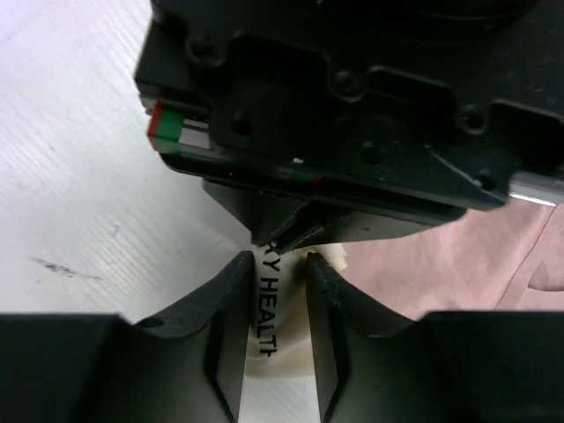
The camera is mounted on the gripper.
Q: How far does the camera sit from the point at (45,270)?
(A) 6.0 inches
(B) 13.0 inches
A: (A) 6.0 inches
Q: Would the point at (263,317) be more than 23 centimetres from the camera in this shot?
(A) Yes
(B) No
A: (B) No
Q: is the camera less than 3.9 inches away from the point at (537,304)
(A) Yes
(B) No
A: (B) No
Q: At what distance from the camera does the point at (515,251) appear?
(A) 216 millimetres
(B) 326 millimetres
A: (A) 216 millimetres
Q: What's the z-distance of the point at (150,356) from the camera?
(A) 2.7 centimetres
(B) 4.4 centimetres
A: (B) 4.4 centimetres
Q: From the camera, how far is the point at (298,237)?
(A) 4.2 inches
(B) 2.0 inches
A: (A) 4.2 inches
